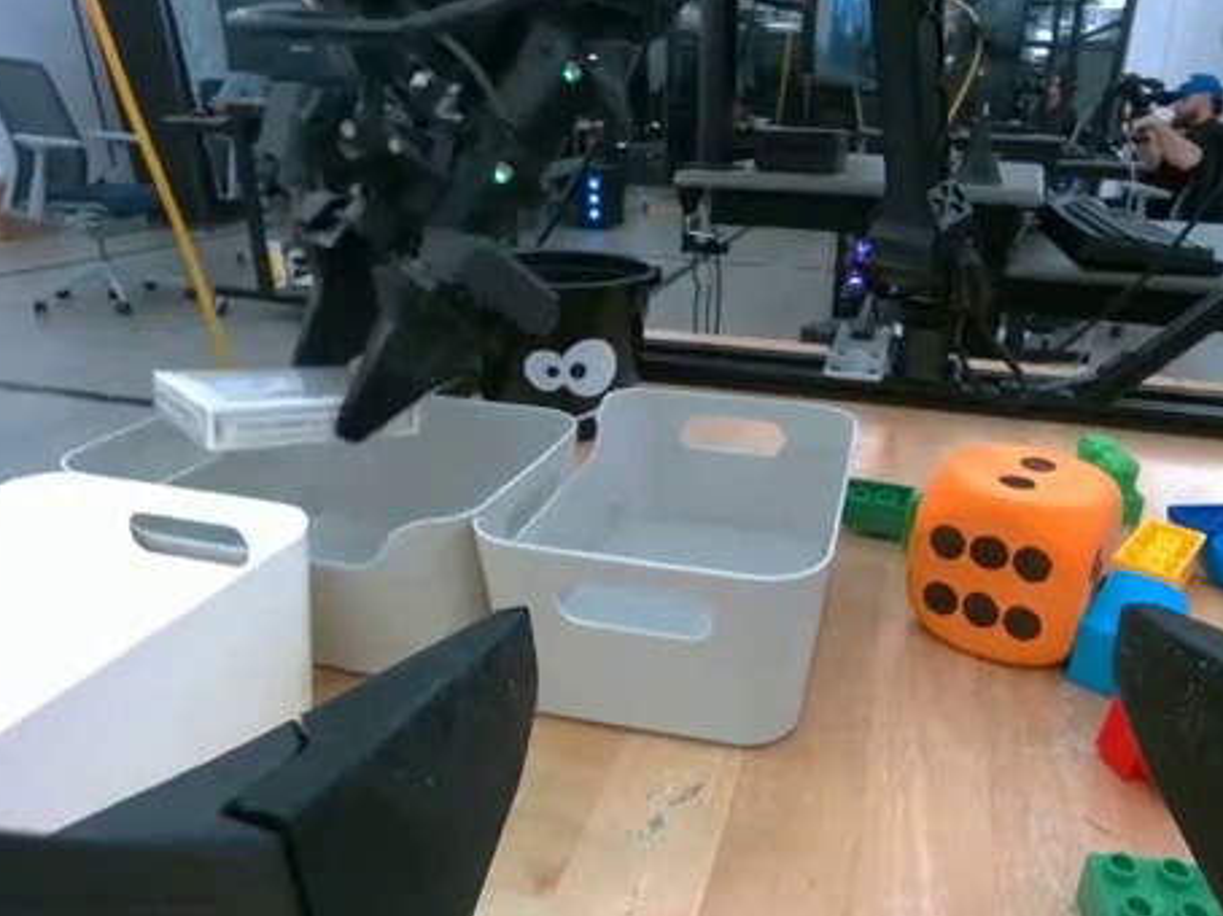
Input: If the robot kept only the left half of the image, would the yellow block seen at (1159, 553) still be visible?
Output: no
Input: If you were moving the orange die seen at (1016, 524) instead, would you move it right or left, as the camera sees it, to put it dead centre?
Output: left
